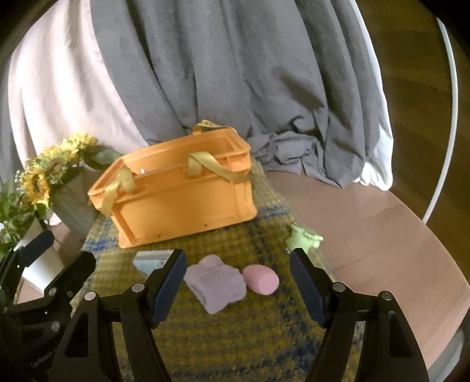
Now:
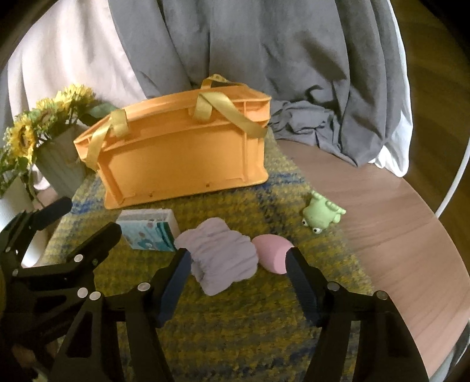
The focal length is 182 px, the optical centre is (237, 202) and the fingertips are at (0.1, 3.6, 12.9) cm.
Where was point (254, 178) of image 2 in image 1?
[244, 215]
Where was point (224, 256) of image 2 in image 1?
[220, 284]
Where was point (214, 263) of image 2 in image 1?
[213, 289]
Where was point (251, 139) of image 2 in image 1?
[238, 184]
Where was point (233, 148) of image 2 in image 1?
[223, 193]
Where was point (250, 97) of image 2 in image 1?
[231, 151]
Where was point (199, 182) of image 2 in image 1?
[198, 223]
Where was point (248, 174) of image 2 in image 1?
[238, 212]
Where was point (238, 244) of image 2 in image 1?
[231, 275]
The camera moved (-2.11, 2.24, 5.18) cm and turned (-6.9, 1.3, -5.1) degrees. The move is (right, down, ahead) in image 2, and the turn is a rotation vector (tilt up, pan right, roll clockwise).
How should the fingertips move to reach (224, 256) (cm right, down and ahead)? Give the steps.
In image 1: (220, 284)
Lens distortion: too large to triangulate
Estimated depth ≈ 14.5 cm
Right of the camera ≈ -1.1 cm
Down from the camera ≈ 4.5 cm
From the fingertips = (right, down, depth) - fingertips = (-1.1, 4.5, 14.5) - (0.1, 3.6, 12.9) = (-1.2, 0.9, 1.6) cm
Between the fingers? maybe
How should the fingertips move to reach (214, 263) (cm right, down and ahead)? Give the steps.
In image 1: (213, 289)
Lens distortion: too large to triangulate
Estimated depth ≈ 13.9 cm
Right of the camera ≈ -1.9 cm
Down from the camera ≈ 4.9 cm
From the fingertips = (right, down, depth) - fingertips = (-1.9, 4.9, 13.9) - (0.1, 3.6, 12.9) = (-2.0, 1.3, 1.0) cm
Between the fingers? maybe
